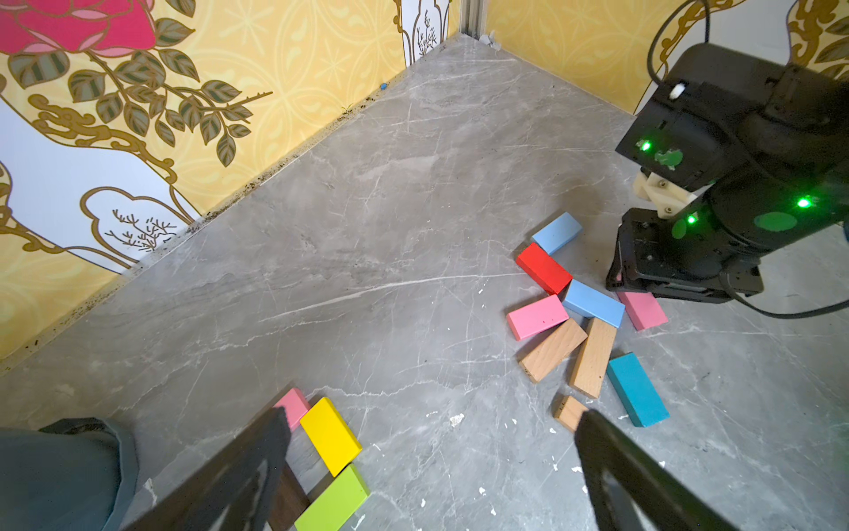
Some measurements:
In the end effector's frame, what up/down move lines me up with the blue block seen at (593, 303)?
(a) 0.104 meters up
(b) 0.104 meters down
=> b
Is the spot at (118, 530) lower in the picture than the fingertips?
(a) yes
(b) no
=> a
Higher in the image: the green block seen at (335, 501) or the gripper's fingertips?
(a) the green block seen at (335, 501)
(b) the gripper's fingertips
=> b
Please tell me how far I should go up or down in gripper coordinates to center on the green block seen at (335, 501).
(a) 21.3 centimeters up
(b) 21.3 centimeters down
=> b
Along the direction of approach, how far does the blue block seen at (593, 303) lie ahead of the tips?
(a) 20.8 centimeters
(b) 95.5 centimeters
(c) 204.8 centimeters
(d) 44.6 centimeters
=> a
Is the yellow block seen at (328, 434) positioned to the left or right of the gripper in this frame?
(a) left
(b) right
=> a
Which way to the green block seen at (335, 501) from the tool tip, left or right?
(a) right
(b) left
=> b
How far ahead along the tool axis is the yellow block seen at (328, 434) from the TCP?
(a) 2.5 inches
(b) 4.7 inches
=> b
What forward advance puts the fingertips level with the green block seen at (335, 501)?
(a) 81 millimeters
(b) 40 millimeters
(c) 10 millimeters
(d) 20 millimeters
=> a
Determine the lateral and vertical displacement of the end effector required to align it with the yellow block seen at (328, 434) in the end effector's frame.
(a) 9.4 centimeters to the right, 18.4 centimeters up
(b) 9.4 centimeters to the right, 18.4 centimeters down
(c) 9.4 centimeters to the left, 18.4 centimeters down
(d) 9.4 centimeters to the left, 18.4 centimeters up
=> c
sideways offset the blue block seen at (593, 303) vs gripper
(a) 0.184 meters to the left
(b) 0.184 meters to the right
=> b
